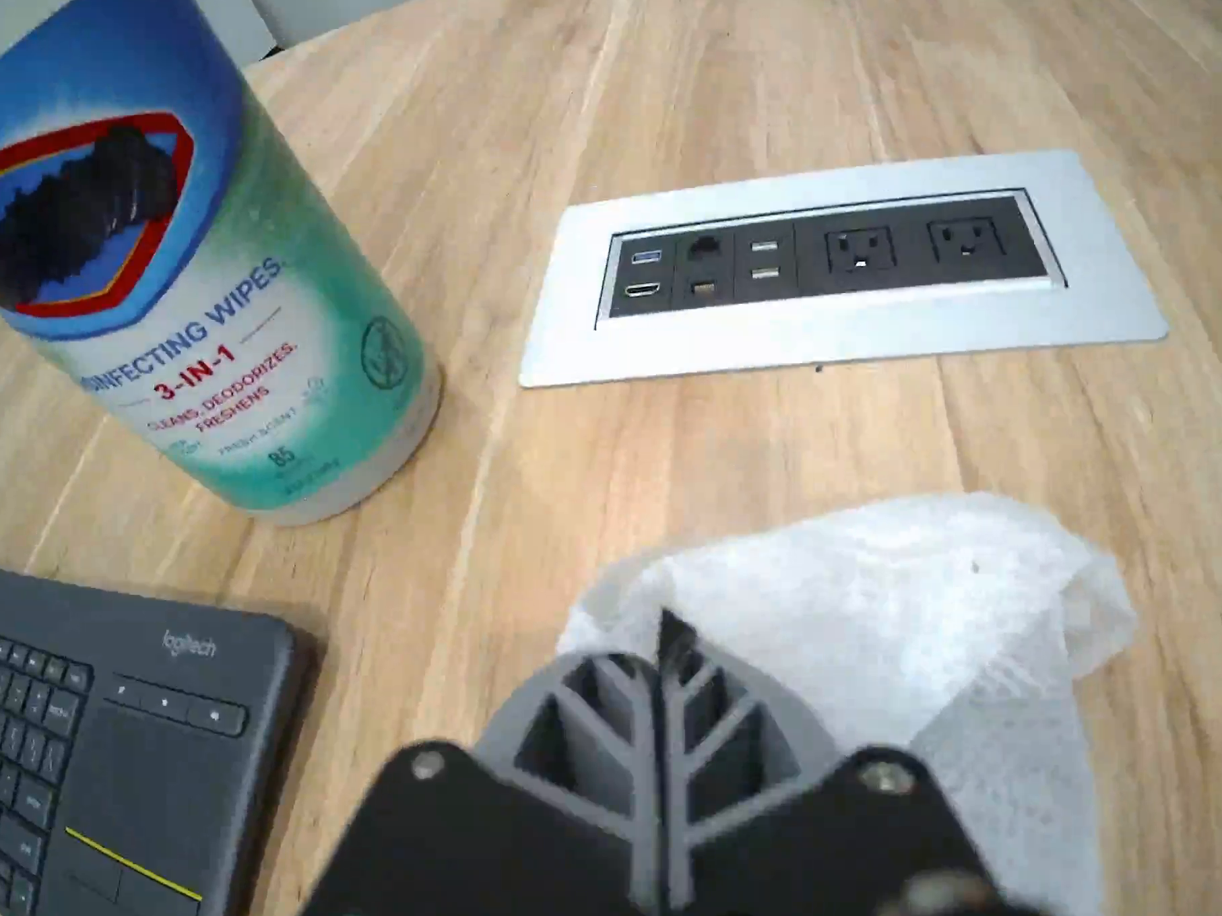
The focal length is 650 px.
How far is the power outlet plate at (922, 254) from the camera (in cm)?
27.6
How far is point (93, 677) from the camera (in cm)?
21.4
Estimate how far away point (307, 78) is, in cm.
58.8
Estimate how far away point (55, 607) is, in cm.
23.7
